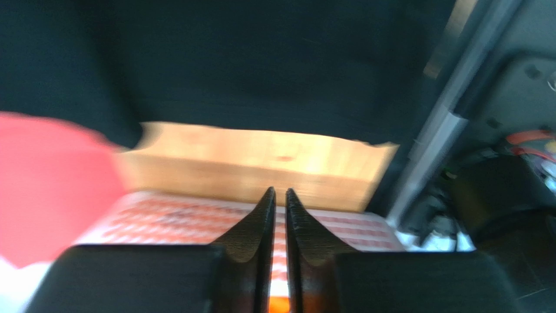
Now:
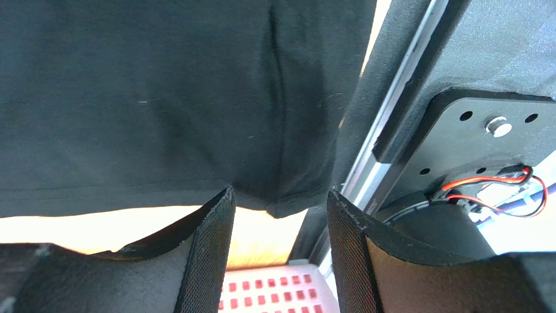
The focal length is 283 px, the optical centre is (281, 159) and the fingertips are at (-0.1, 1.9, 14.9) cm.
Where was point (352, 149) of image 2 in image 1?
[428, 106]
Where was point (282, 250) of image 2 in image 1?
[359, 197]
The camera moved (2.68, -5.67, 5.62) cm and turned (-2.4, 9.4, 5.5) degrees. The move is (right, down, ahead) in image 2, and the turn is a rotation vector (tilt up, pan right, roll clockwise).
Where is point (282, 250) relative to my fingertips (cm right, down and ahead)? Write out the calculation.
Same point in image 1: (359, 197)
Lens distortion: small
Corrected for the turn = (359, 197) rotated by (2.4, -9.4, -5.5) degrees = (313, 179)
Disparity in y = 179 - 250 = -71 px
Pixels from centre = 179 - 159 = 20 px
Depth = (focal length * move down - pixels from centre * move ahead) / disparity = (283 * (-5.67) - 20 * 5.62) / (-71) = (-1604.61 - 112.4) / (-71) = -1717.01 / (-71) = 24.2 cm
Right of the camera = (x - centre x) * depth / focal length = (282 - 281) * 24.2 / 283 = 0.1 cm
Down from the camera = (y - centre y) * depth / focal length = (250 - 159) * 24.2 / 283 = 7.8 cm
From the fingertips = (right, down, depth) - fingertips = (0.1, 7.8, 24.2) - (-0.1, 1.9, 14.9) = (0.2, 5.9, 9.3) cm
Between the fingers? no
